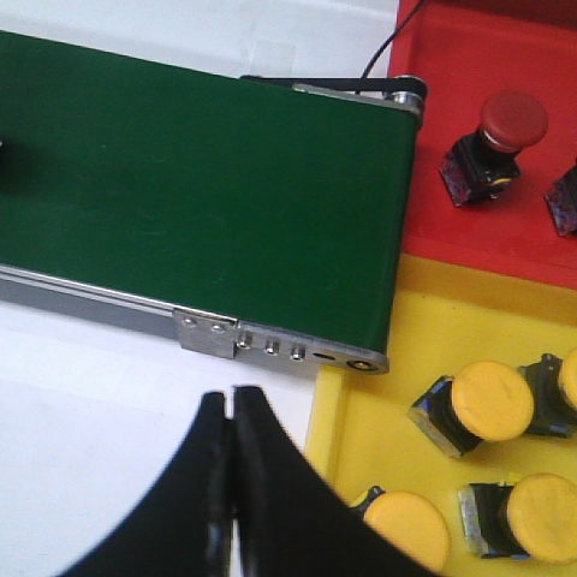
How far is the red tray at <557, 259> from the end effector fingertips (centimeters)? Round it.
approx. 35 centimeters
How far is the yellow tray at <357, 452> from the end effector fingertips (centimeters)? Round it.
approx. 25 centimeters
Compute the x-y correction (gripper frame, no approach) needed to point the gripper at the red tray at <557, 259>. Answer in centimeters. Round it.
right by 21 centimeters and down by 6 centimeters
